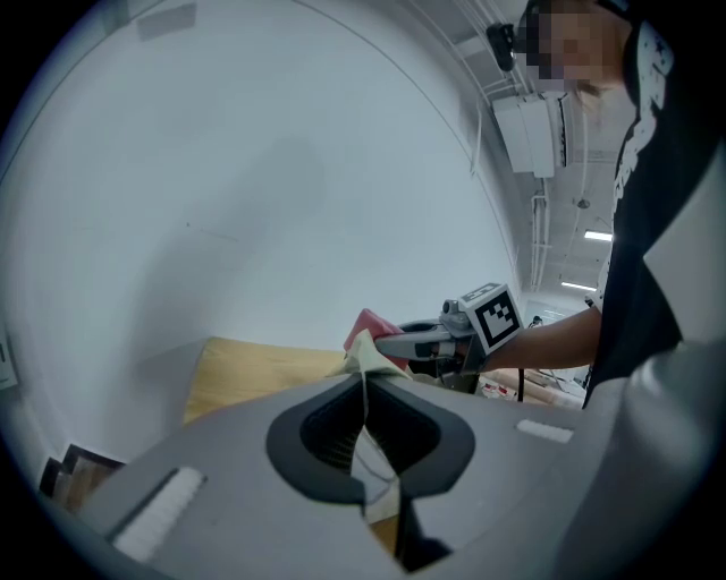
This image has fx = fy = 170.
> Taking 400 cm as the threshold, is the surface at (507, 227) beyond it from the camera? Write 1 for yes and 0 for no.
0
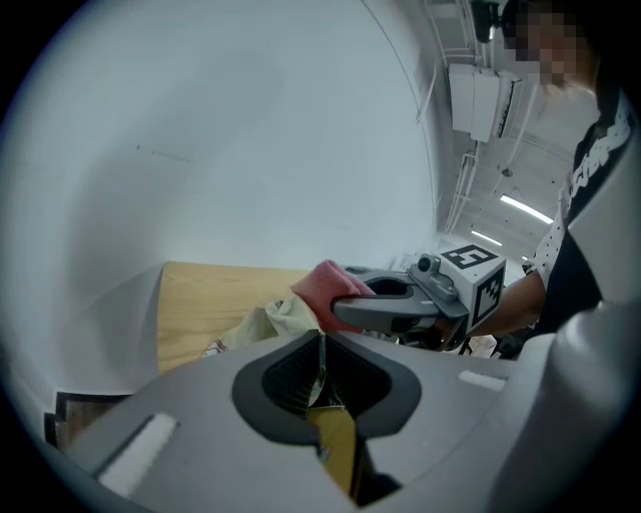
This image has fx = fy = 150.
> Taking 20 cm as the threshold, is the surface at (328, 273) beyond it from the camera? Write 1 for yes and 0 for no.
0
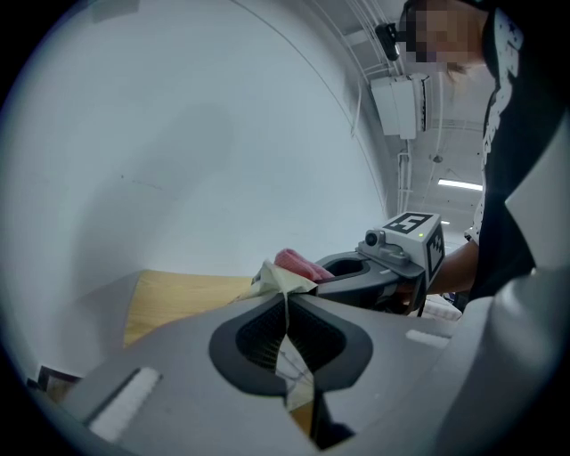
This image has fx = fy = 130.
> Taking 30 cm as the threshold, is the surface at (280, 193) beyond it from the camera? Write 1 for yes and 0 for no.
1
